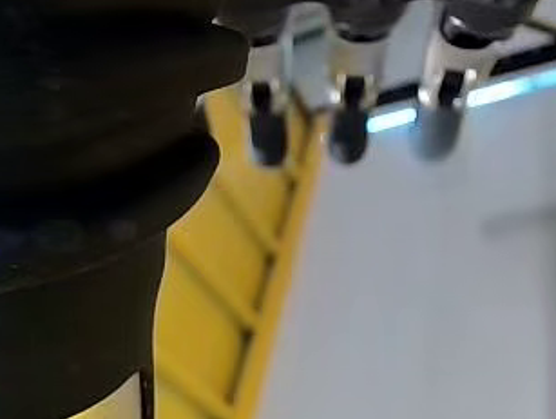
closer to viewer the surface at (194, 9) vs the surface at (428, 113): the surface at (194, 9)
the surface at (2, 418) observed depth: 6.2 cm
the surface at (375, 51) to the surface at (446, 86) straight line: 2.6 cm
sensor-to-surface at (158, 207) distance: 6.1 cm
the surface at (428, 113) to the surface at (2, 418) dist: 15.7 cm
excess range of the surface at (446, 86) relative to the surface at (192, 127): 10.3 cm
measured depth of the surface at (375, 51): 16.6 cm
